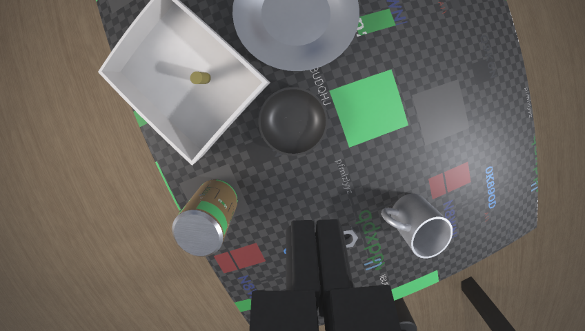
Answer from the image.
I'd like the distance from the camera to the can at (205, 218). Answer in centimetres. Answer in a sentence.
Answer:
From where the picture was taken, the can at (205, 218) is about 32.5 cm away.
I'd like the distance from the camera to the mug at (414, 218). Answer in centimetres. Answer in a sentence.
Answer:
From where the picture was taken, the mug at (414, 218) is about 38.7 cm away.
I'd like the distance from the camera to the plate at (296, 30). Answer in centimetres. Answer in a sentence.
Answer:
From where the picture was taken, the plate at (296, 30) is about 37.8 cm away.
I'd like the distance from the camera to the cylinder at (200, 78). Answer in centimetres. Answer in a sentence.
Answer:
From where the picture was taken, the cylinder at (200, 78) is about 35.2 cm away.
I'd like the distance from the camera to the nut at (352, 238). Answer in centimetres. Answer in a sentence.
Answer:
From where the picture was taken, the nut at (352, 238) is about 46.1 cm away.
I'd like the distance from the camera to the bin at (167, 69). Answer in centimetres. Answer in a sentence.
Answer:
From where the picture was taken, the bin at (167, 69) is about 38.9 cm away.
